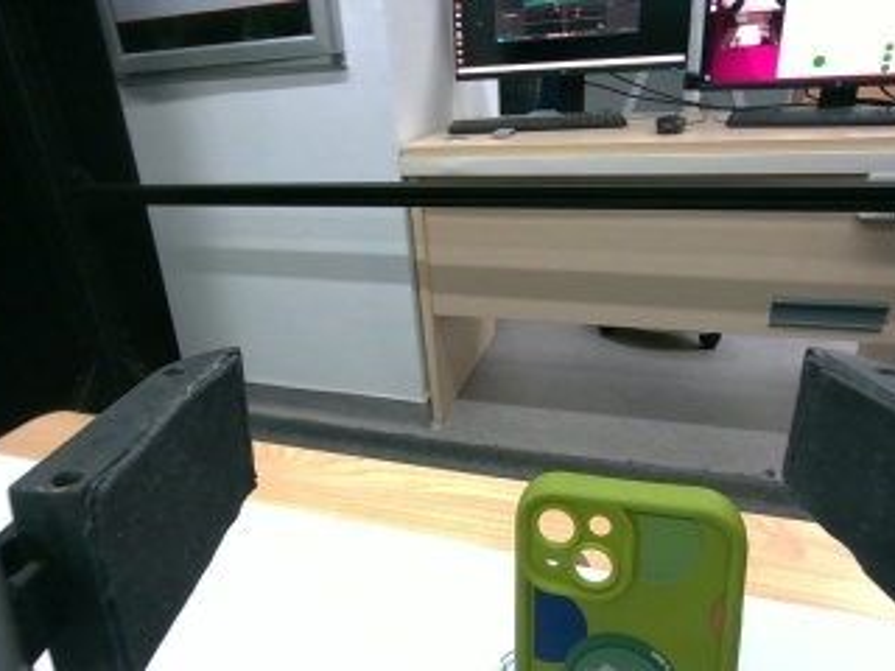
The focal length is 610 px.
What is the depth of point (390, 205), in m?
1.114
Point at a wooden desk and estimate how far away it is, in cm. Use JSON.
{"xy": [711, 239], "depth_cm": 126.4}
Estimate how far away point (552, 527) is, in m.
0.411
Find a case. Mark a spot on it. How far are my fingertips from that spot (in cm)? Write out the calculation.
Where the fingertips would meet: at (510, 380), depth ≈ 11.2 cm
Case: at (627, 577), depth ≈ 20.4 cm
Ahead = object depth - fingertip depth = 20.4 - 11.2 = 9.2 cm
Right of the fingertips ≈ 4.7 cm
Down from the fingertips ≈ 7.4 cm
Straight-line distance = √(ahead² + right² + down²) = √(9.2² + 4.7² + 7.4²) = 12.7 cm
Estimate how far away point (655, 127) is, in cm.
139.0
